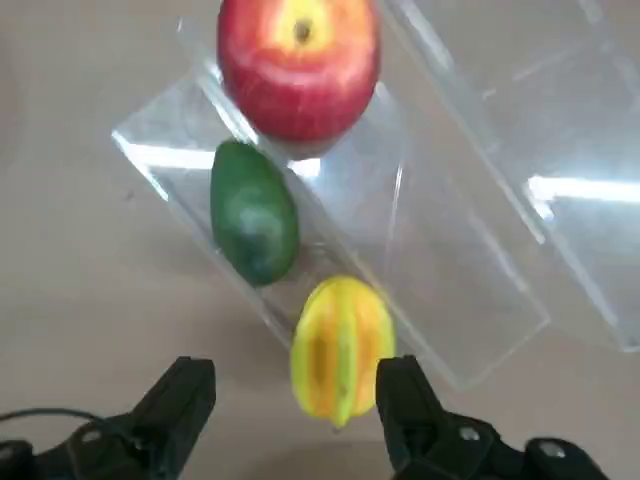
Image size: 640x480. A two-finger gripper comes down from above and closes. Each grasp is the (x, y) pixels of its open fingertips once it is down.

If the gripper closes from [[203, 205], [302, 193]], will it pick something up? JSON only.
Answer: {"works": true}

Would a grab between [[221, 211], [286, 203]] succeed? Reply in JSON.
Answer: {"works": false, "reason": "too_narrow"}

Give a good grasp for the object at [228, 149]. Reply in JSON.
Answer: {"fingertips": [[197, 222], [310, 200]]}

